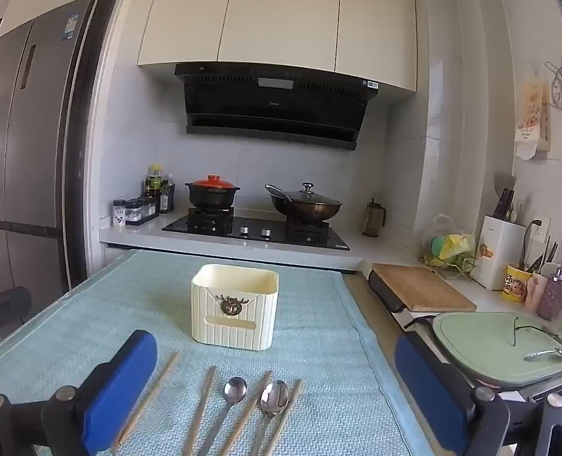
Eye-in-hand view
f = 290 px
Query: which of the spot at pixel [385, 20] and the spot at pixel [385, 420] does the camera see from farther away
Options: the spot at pixel [385, 420] | the spot at pixel [385, 20]
Result: the spot at pixel [385, 20]
Query: Could you estimate how far the spot at pixel [260, 296] is from the camera?
Options: 40 inches | 10 inches | 83 inches | 20 inches
Result: 20 inches
Query: Of the spot at pixel [109, 310] and the spot at pixel [474, 338], which has the smaller depth?
Options: the spot at pixel [474, 338] | the spot at pixel [109, 310]
Result: the spot at pixel [474, 338]
